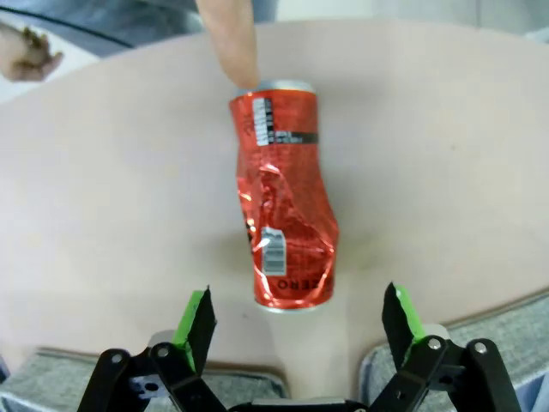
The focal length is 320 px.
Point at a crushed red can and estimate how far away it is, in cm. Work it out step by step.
Pixel: (290, 222)
Endpoints: (267, 82), (303, 308)
Span in the image = √((303 − 267)² + (308 − 82)²) = 229 px
Actual span ≈ 12.2 cm
Depth = focal length × actual span ÷ span in the image = 320 × 12.2 ÷ 229 = 17.0 cm
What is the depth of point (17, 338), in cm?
25.1
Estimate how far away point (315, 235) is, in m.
0.17
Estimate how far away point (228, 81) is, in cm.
19.4
